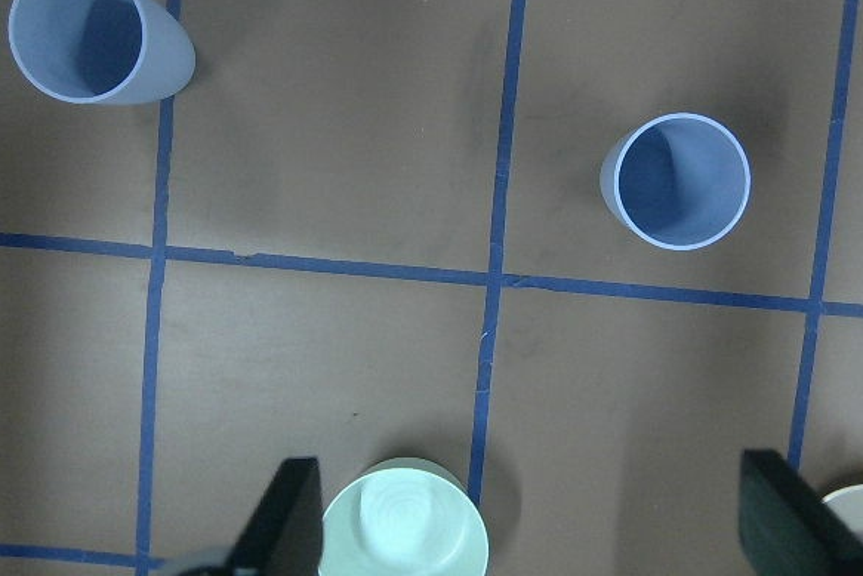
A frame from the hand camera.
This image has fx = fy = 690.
[INFO] the cup @ (92, 39) lateral side vs the fingertips: Left
[INFO] the cup @ (92, 39) ahead of fingertips along the gripper's axis: 30.6 centimetres
[INFO] Wrist-cam up/down from the gripper axis toward the cup @ (92, 39): Up
